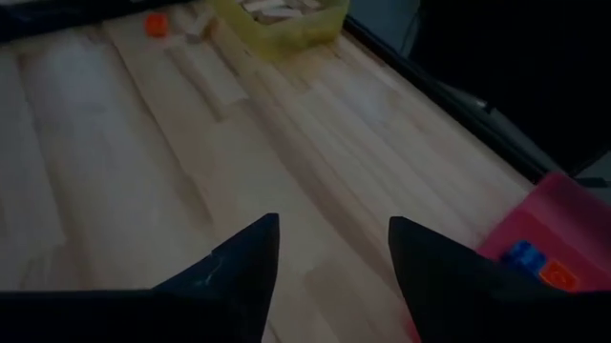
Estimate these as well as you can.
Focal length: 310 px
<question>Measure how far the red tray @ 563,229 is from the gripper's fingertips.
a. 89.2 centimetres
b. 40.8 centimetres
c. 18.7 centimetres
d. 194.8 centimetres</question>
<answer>b</answer>
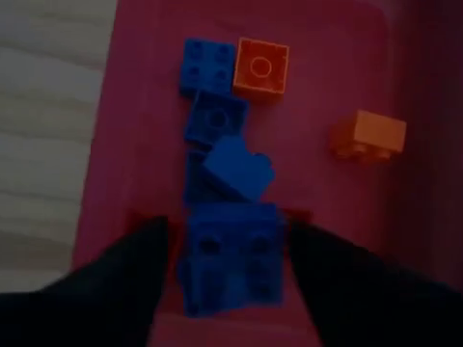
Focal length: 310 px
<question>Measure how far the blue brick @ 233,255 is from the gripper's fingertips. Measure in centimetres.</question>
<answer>1.3 centimetres</answer>
